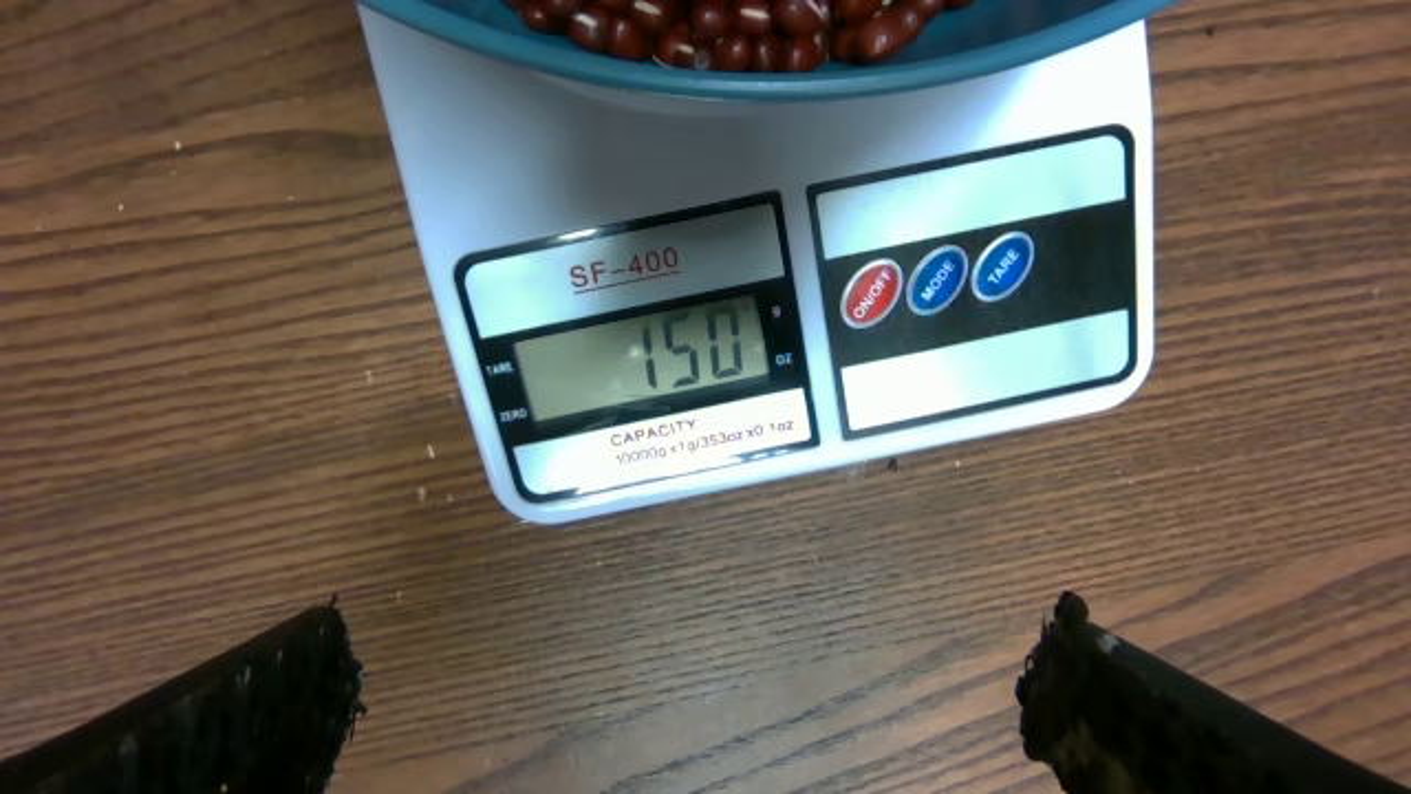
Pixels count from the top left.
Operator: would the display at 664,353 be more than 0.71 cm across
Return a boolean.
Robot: true
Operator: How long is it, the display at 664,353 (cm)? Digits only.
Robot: 5.1
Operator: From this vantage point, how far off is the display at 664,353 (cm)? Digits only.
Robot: 15.4
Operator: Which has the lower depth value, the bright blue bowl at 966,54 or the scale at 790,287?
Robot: bright blue bowl
